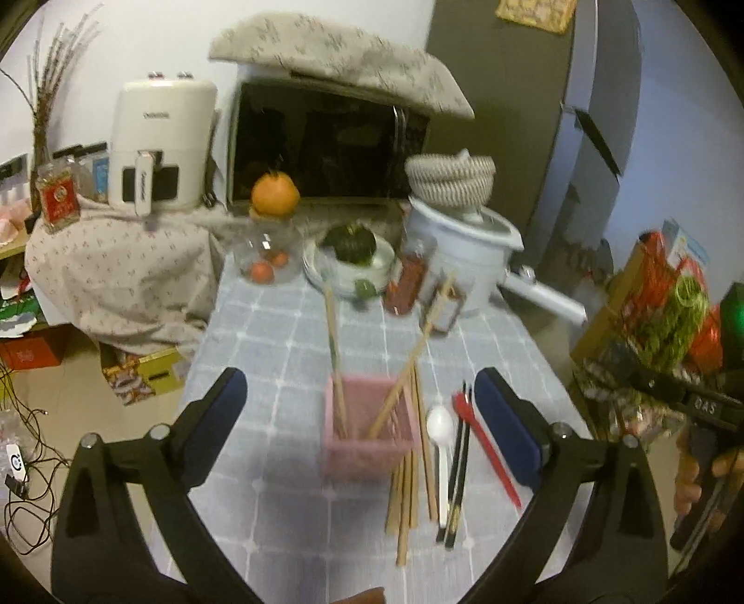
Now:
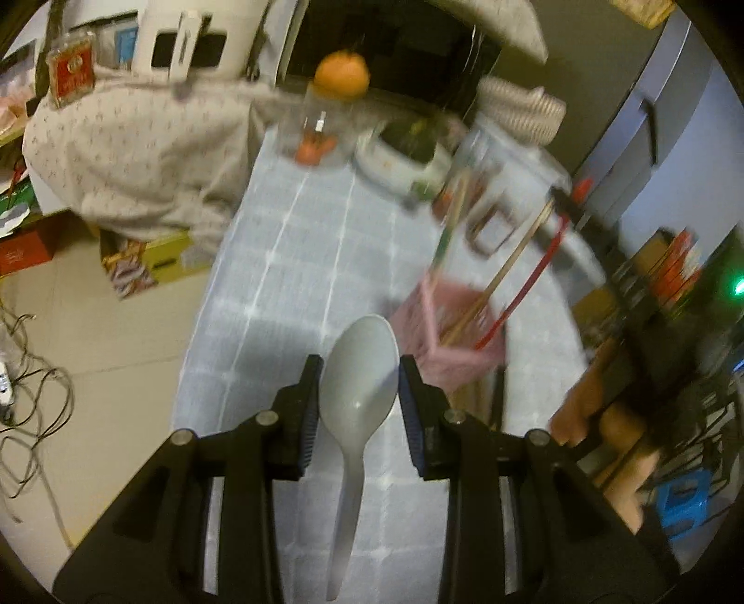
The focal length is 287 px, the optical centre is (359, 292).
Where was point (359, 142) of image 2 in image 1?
[307, 252]
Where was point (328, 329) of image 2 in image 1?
[274, 431]
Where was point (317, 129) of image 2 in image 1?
[266, 247]
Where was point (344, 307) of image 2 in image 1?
[290, 410]
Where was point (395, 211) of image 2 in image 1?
[344, 312]
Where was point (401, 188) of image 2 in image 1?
[346, 289]
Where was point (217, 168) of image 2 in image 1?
[191, 290]
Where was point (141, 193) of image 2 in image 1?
[129, 313]
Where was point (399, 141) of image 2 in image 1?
[339, 244]
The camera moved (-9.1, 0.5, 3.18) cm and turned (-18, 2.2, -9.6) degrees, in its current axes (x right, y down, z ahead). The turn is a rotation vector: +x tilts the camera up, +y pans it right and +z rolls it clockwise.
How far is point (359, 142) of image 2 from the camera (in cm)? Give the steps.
Same point in image 1: (307, 252)
Lens distortion: too large to triangulate
Depth by eye: about 43.0 cm
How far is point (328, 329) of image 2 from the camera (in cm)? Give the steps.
Same point in image 1: (274, 431)
Lens distortion: too large to triangulate
Depth by eye: about 27.5 cm
